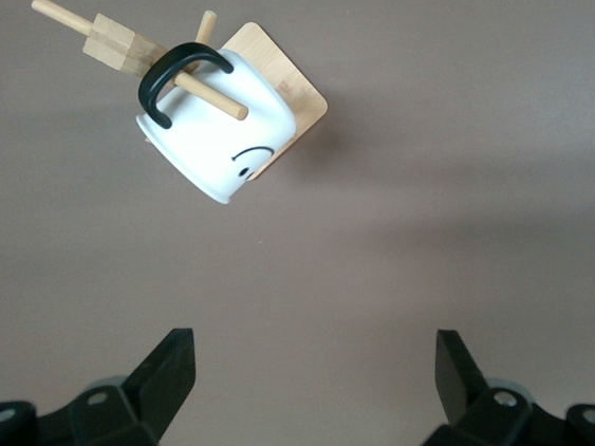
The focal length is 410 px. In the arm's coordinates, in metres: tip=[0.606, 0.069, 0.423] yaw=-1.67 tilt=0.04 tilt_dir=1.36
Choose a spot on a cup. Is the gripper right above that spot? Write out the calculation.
Cup: pixel (217, 129)
Going straight down, the gripper lands at: (347, 214)
Error right in the picture: about -0.079 m
Error up in the picture: about 0.101 m
Picture right, in the arm's axes = (cos(yaw), sin(yaw)) = (cos(-1.67), sin(-1.67)) = (-0.099, -0.995)
Picture up, in the arm's axes = (-sin(yaw), cos(yaw)) = (0.995, -0.099)
Move = error right * picture right + error up * picture up = -0.079 * (-0.099, -0.995) + 0.101 * (0.995, -0.099) = (0.108, 0.069) m
New position = tip + move = (0.606, 0.069) + (0.108, 0.069) = (0.714, 0.138) m
Distance to move = sqrt(0.108^2 + 0.069^2) = 0.128 m
Lined up (within 0.02 m)? 0.128 >= 0.02, so no
